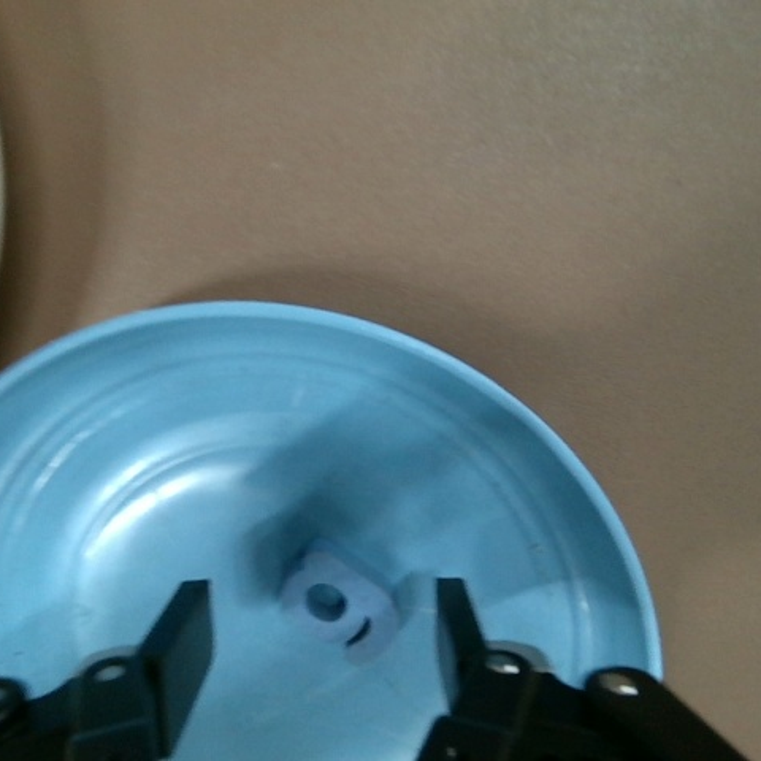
Camera distance of the small blue letter near [335, 603]? No need to be exact.
Answer: About 0.17 m.
